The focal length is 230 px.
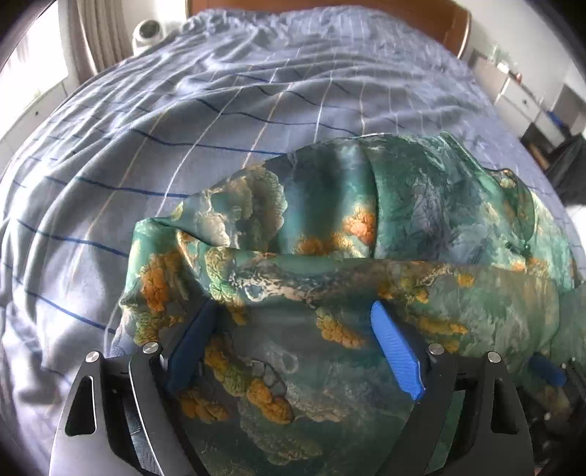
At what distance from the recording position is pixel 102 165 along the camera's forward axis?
131 millimetres

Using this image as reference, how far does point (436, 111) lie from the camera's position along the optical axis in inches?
11.63

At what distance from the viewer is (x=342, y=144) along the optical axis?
13.3cm

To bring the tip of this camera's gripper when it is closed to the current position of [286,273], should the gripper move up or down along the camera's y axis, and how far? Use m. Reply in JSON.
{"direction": "up", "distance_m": 0.023}

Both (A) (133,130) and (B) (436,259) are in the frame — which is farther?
(A) (133,130)

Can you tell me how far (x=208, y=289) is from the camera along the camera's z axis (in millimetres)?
98

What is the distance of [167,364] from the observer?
0.201ft

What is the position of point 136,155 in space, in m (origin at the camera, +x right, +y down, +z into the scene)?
(-0.129, -0.074, 0.148)

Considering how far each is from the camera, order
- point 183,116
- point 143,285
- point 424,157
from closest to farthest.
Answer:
point 143,285
point 424,157
point 183,116

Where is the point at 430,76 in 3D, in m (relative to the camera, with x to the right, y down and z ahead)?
(0.511, -0.613, 0.544)

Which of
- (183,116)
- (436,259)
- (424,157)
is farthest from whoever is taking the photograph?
(183,116)

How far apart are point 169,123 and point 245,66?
22.9 cm

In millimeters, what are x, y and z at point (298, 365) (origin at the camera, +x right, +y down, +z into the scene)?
(3, 52, 87)

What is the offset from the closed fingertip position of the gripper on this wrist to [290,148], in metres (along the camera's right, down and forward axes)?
(0.000, -0.118, 0.056)

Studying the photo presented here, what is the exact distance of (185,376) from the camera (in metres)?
0.068

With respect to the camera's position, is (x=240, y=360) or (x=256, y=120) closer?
(x=240, y=360)

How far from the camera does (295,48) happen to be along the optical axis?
44.4 cm

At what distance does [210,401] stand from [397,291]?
0.098 metres

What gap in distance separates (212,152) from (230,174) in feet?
0.103

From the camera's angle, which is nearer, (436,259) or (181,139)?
(436,259)

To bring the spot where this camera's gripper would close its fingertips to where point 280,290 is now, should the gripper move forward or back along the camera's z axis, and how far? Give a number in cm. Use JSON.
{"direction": "back", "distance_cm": 3.7}

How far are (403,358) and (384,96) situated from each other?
353 mm

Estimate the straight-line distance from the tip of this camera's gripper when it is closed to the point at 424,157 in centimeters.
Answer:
13.9

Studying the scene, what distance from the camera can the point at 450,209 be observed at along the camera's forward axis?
0.127 m

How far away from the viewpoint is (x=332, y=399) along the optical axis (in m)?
0.077

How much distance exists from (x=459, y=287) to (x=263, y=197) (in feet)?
0.381

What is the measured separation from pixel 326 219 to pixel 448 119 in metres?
0.387
